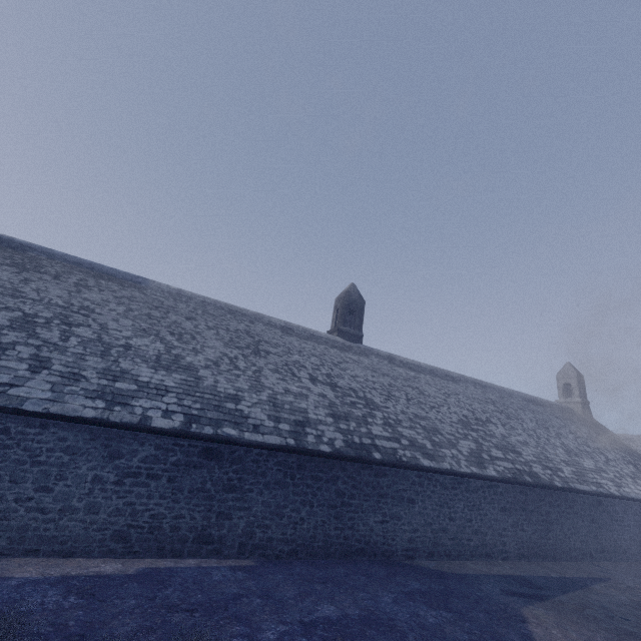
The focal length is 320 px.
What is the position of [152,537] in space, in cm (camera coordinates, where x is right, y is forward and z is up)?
(-404, 772, -522)

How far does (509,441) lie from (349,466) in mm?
10641

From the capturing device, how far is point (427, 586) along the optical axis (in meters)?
8.56

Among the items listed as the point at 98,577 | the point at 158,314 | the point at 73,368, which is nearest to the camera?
the point at 98,577

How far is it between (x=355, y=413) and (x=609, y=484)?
15.4m

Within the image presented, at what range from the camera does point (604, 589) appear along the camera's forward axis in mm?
10688

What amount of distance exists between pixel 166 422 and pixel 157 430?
12.2 inches

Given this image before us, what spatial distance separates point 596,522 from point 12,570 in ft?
70.7

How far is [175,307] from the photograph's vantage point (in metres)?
14.1

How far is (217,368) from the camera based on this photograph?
1143 centimetres

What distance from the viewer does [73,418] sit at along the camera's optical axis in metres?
7.50

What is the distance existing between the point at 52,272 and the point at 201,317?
564cm

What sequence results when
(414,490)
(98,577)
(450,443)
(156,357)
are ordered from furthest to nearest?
(450,443)
(414,490)
(156,357)
(98,577)

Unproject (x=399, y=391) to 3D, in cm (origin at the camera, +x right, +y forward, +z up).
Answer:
(406, 1655, -365)

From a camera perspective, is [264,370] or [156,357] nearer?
[156,357]

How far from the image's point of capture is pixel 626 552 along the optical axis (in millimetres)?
15578

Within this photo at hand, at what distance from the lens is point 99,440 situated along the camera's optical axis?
305 inches

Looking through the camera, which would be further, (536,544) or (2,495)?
(536,544)

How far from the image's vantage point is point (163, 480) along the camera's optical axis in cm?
811

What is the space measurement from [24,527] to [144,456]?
2.45m

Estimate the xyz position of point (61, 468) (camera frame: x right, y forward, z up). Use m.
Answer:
(-5.91, 7.32, -3.37)

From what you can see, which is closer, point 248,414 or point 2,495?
point 2,495

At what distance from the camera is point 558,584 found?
10.4m
